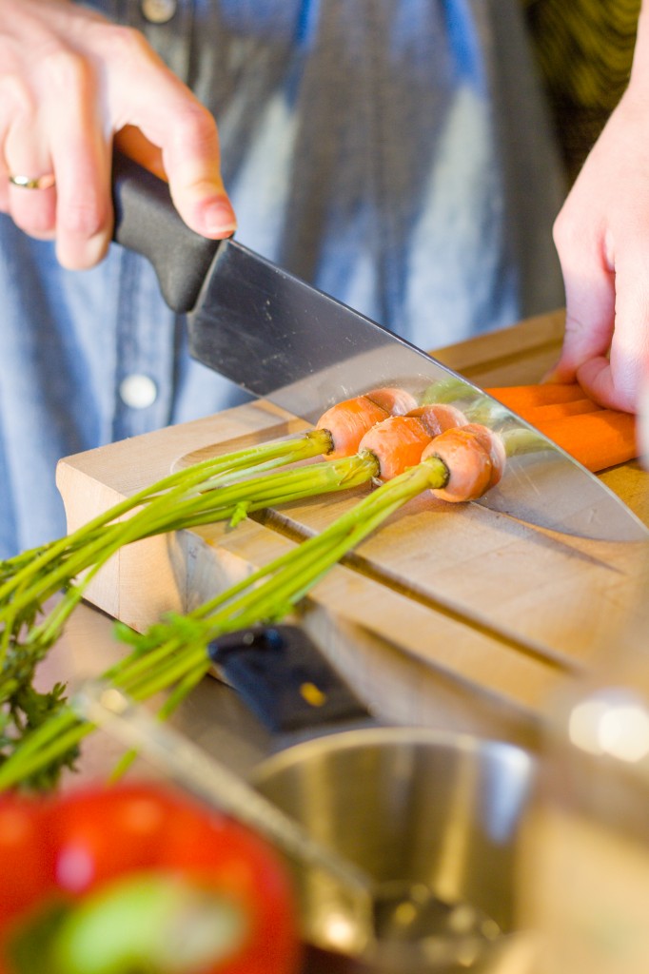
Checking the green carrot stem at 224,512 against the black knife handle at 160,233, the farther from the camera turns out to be the black knife handle.
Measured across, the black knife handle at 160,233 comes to 3.0 centimeters.
